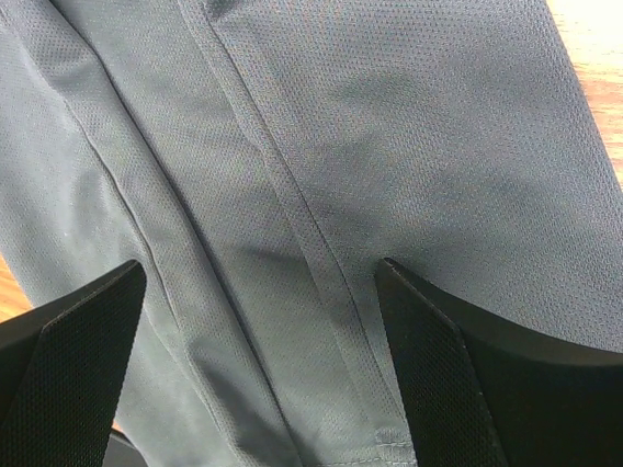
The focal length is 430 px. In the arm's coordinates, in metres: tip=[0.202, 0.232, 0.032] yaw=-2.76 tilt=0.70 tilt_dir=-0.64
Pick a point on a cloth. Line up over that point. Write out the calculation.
Cloth: at (263, 122)
Spot straight below the gripper: (278, 251)
Offset right in the image ≈ -0.004 m
Offset up in the image ≈ 0.048 m
Image right, in the arm's axes = (cos(yaw), sin(yaw)) = (cos(-2.76), sin(-2.76)) = (-0.928, -0.372)
Image up, in the arm's axes = (-sin(yaw), cos(yaw)) = (0.372, -0.928)
Move = offset right × image right + offset up × image up = -0.004 × (-0.928, -0.372) + 0.048 × (0.372, -0.928) = (0.022, -0.043) m
Target = tip + move = (0.202, 0.232) + (0.022, -0.043) = (0.224, 0.189) m
Length of the move = √(0.022² + (-0.043)²) = 0.048 m
Lined up before the move (within 0.02 m)? 0.048 ≥ 0.02, so no
